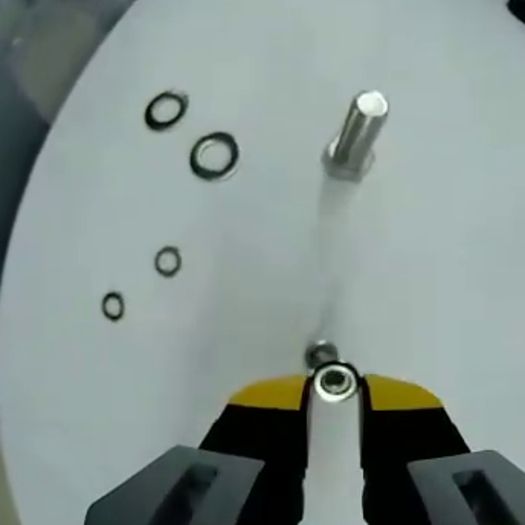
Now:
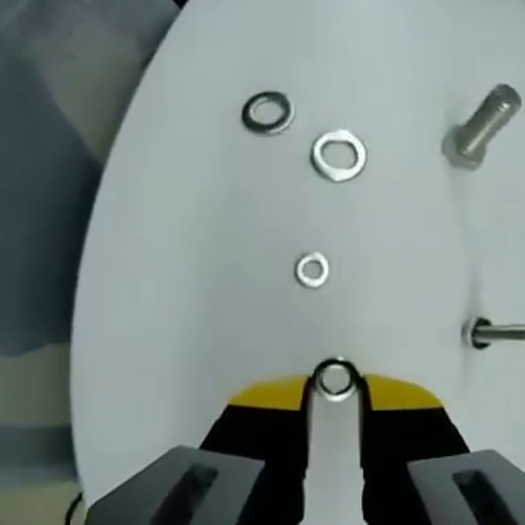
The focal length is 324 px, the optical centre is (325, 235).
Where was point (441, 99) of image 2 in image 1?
[345, 104]
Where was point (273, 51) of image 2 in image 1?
[194, 48]
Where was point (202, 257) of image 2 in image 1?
[91, 236]
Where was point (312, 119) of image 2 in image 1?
[203, 120]
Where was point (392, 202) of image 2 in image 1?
[257, 206]
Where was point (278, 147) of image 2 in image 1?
[168, 143]
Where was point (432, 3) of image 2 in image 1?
[380, 3]
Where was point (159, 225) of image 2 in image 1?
[68, 204]
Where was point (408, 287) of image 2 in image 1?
[253, 292]
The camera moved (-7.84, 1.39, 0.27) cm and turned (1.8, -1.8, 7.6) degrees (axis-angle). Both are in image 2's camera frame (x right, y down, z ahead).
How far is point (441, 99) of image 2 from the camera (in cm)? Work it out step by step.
Match in image 1: (345, 104)
Lens distortion: too large to triangulate
Depth ≈ 21.8 cm
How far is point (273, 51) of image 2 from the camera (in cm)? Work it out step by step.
Match in image 1: (194, 48)
Lens distortion: too large to triangulate
Depth ≈ 22.4 cm
